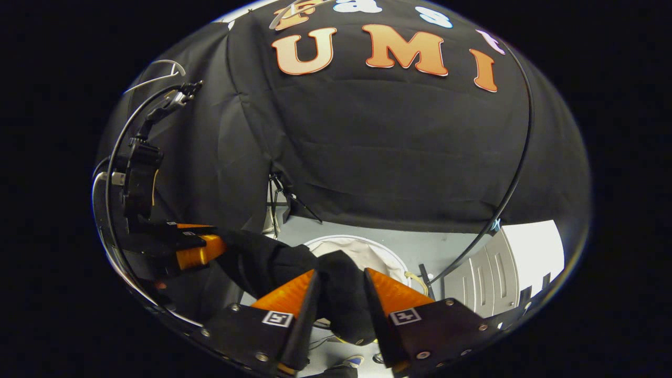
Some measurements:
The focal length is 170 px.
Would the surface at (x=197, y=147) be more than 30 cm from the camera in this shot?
Yes.
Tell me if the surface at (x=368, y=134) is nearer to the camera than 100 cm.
Yes.
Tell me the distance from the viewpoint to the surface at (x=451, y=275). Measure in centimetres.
About 66.8 cm.
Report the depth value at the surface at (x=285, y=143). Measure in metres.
About 0.893 m.
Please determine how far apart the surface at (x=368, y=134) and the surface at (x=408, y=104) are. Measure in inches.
About 10.3 in.
